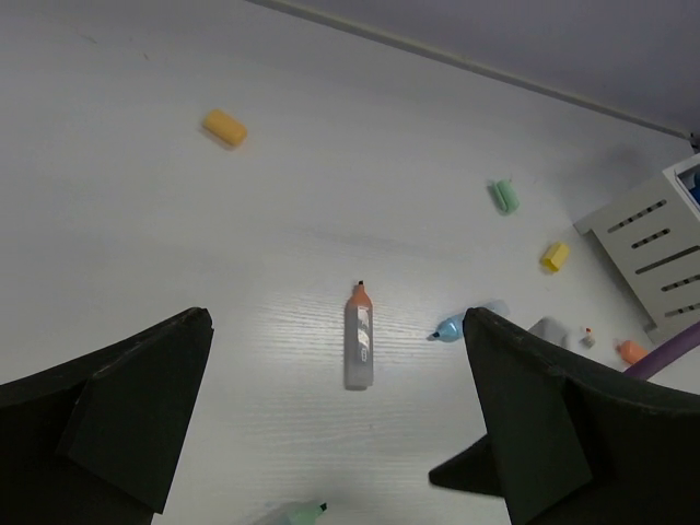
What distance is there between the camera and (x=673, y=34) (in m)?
0.635

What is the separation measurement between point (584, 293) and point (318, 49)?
0.457 m

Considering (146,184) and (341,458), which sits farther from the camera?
(146,184)

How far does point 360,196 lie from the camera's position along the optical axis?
47.3 cm

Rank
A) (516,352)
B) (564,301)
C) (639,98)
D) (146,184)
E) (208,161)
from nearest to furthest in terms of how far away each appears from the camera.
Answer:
(516,352) → (146,184) → (208,161) → (564,301) → (639,98)

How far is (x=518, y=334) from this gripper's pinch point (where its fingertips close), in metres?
0.062

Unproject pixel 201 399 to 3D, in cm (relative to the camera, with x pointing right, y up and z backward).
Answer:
(-12.1, -10.5, -34.1)

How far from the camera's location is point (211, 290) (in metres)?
0.376

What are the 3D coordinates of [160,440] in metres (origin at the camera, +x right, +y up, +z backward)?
(-0.052, -0.046, -0.113)

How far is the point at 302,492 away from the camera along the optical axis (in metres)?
0.340

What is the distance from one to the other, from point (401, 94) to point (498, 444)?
52.4 centimetres

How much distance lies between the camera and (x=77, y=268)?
34.5 cm

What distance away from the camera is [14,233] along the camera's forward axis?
1.110 feet

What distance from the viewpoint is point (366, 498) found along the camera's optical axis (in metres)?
0.356

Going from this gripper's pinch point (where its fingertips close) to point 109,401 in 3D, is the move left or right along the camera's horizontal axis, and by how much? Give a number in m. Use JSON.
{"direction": "left", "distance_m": 0.046}

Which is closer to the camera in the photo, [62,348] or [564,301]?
[62,348]

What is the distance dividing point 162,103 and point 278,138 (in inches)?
4.73

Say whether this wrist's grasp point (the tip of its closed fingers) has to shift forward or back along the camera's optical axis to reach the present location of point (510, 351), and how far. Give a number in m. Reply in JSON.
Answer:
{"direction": "back", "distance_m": 0.040}

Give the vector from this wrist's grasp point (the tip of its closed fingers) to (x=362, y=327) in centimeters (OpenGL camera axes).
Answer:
(1.5, -3.9, -25.3)

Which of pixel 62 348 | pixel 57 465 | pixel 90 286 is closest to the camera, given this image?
pixel 57 465

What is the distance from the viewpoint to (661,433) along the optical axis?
5.5cm

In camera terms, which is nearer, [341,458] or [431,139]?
[341,458]

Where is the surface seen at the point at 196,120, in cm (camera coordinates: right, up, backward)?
(-16.1, 15.2, -43.7)

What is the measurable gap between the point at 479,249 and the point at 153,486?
0.450m

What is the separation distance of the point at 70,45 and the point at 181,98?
11.3 cm

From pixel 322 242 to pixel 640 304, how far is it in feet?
1.454

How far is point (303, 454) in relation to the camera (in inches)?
13.85
